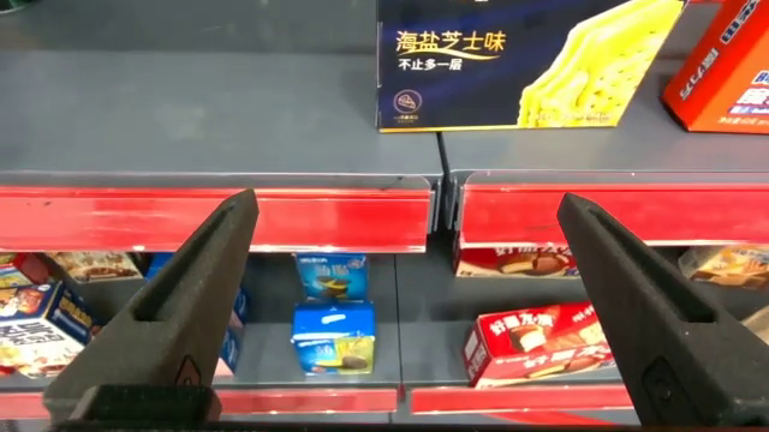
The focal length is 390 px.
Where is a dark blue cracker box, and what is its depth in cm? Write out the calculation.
Location: (332, 337)
Edge pixels: (292, 338), (374, 338)
Apparent size = 374 - 292 = 82 px
Real size: about 9.4 cm
Depth = focal length * real size / apparent size = 390 * 9.4 / 82 = 44.7 cm
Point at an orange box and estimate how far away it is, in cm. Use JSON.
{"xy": [716, 91], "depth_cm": 23.4}
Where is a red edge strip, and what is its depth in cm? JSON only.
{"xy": [319, 401], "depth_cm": 52.3}
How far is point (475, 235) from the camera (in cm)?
23.2
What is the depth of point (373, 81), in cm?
28.5
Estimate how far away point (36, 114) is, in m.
0.262
